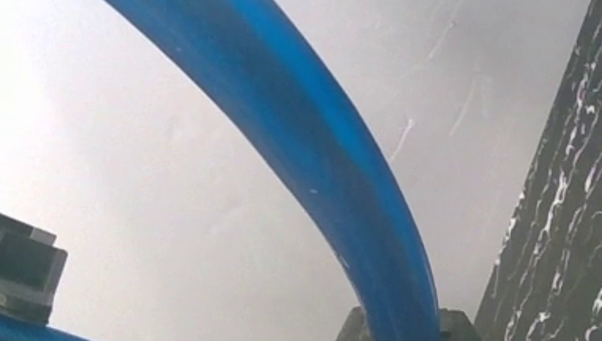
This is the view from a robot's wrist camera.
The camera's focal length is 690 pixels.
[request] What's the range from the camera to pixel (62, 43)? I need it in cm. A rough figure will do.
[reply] 79 cm
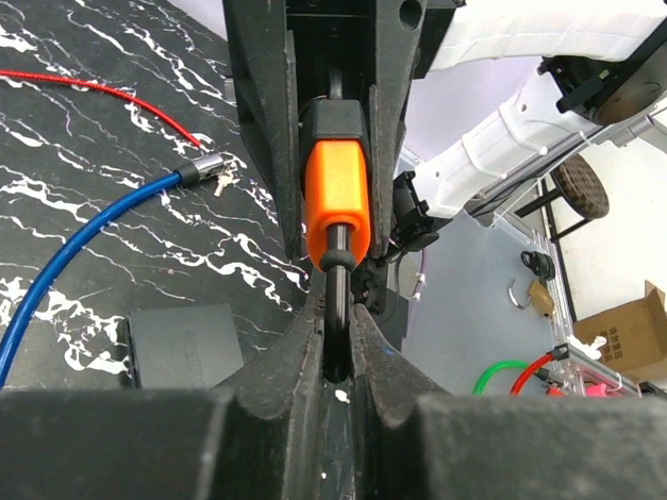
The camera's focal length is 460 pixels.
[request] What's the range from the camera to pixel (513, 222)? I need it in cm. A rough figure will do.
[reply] 102 cm
